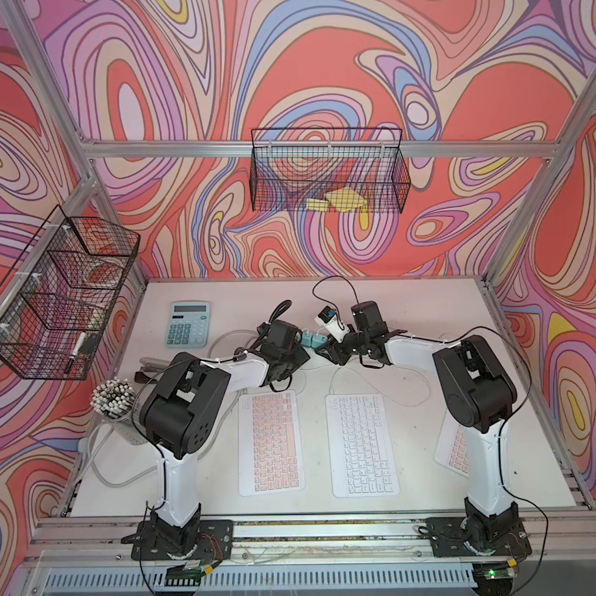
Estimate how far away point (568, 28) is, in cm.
74.9
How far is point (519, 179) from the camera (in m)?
0.996
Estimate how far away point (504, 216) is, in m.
1.096
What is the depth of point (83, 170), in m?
0.931
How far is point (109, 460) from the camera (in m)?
0.860
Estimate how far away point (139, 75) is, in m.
0.807
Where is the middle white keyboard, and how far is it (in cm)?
(362, 453), 86.4 cm
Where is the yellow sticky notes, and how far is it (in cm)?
(346, 198), 92.6 cm
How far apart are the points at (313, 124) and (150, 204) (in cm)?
51.1
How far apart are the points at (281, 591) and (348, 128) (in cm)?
103.1
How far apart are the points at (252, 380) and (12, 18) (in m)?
0.826
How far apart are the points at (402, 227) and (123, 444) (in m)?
0.976
